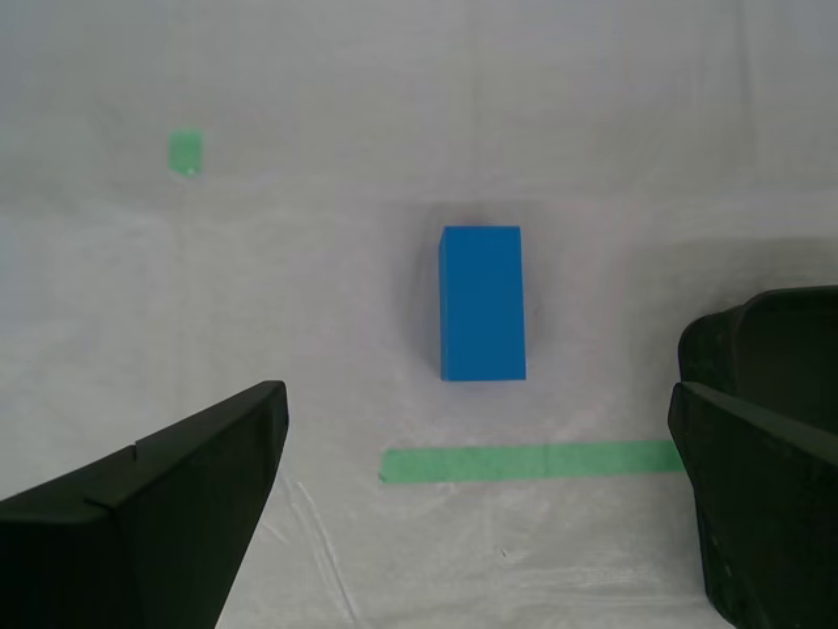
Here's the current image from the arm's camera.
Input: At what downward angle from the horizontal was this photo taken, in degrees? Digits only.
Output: 83
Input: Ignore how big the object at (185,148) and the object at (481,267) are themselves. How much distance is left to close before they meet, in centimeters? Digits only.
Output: 14.6
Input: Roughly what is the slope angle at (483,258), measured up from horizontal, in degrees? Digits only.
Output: 1
